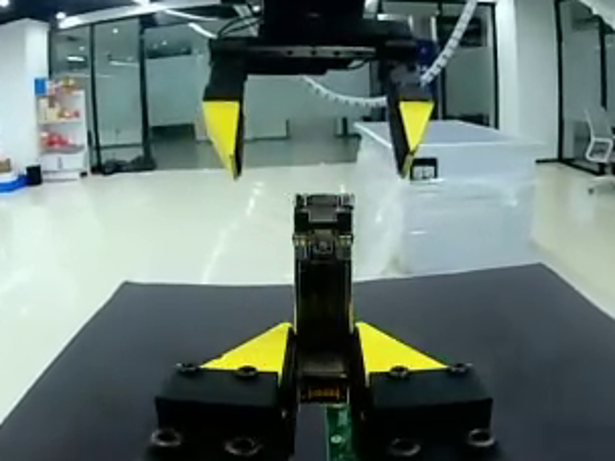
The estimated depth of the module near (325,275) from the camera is 0.12 m.
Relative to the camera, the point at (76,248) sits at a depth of 2.89 m.
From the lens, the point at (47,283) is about 2.34 m away.
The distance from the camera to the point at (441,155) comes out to 2.21 m.
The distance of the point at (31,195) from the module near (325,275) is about 5.52 m.
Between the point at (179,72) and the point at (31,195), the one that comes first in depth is the point at (31,195).
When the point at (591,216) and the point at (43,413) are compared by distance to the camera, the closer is the point at (43,413).
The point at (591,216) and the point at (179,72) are 5.16 m apart.
